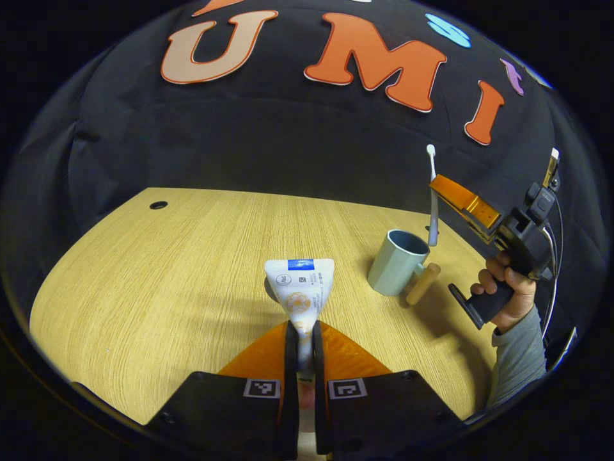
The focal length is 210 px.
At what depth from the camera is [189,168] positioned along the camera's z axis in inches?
19.00

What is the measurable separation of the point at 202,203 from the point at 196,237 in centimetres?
15.4

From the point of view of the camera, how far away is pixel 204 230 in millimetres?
382

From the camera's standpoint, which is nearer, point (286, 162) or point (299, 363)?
point (299, 363)

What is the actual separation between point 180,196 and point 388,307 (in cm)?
57.3

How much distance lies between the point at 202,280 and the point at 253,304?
0.093m

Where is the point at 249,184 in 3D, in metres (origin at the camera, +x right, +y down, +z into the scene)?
(-0.163, -0.147, 0.549)

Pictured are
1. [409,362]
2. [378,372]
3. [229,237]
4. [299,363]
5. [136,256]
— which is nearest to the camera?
[378,372]

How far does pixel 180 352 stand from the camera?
6.30 inches

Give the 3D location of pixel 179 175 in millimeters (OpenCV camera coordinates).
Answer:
(-368, -182, 491)

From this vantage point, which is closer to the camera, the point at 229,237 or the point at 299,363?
the point at 299,363

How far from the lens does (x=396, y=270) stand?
0.278m

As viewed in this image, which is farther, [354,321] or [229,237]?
[229,237]

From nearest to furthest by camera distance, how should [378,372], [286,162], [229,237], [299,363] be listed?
[378,372]
[299,363]
[229,237]
[286,162]

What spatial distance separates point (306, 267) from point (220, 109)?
0.486m

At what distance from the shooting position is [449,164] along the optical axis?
21.04 inches

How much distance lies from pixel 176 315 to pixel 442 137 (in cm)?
79.4

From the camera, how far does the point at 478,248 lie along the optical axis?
0.550 m

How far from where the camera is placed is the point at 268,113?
1.356 ft

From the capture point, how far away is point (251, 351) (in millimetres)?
94

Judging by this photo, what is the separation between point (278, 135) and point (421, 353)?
57.9cm

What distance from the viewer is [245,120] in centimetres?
41.9

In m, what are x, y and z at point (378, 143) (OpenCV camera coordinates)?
(0.200, -0.276, 0.497)
